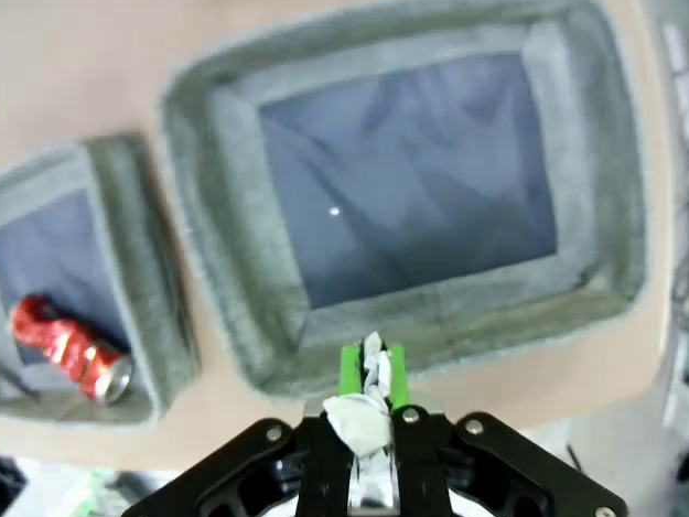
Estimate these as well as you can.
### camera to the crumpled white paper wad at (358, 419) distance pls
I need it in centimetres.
It's roughly 11 cm from the lens.

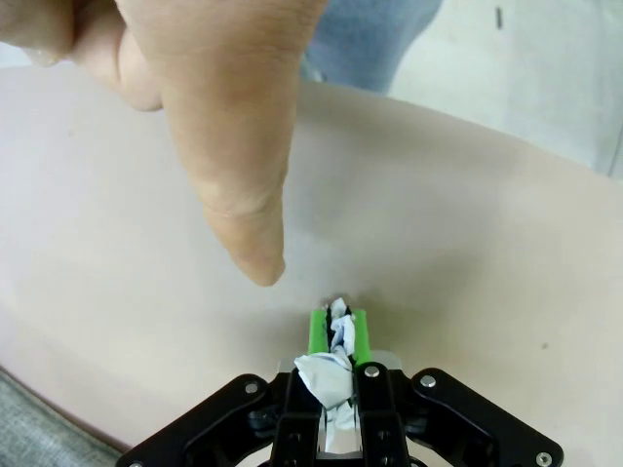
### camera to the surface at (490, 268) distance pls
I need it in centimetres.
It's roughly 14 cm from the lens.

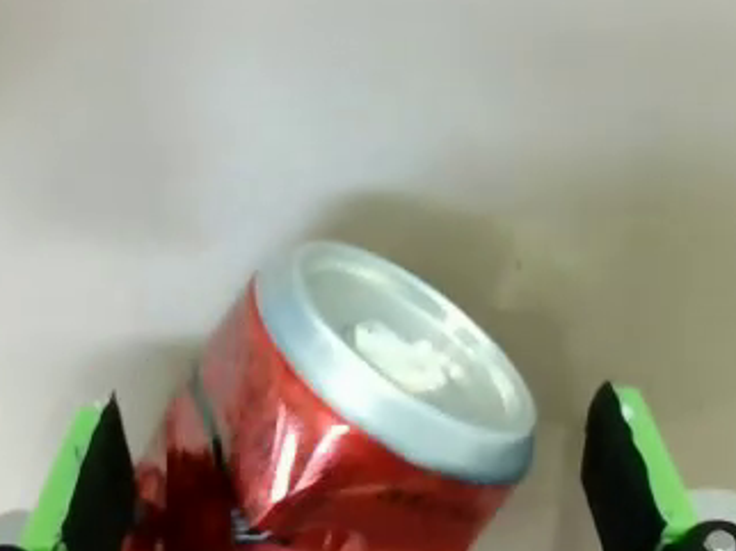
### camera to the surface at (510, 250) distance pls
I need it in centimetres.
It's roughly 14 cm from the lens.

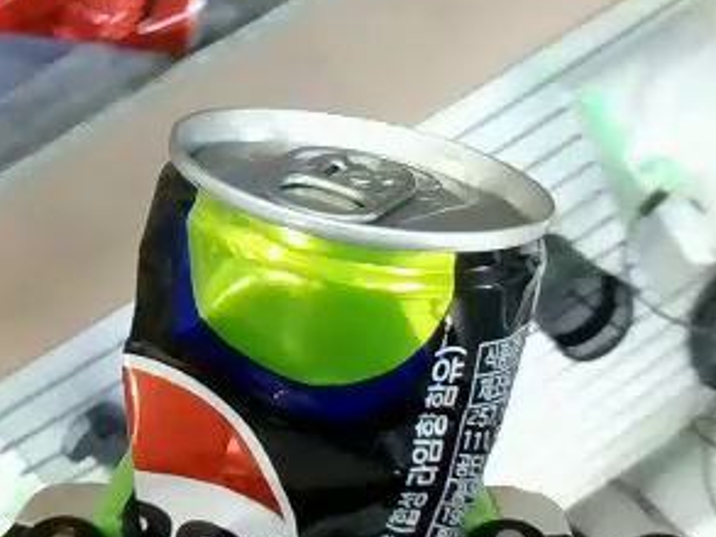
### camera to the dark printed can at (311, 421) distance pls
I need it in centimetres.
It's roughly 12 cm from the lens.

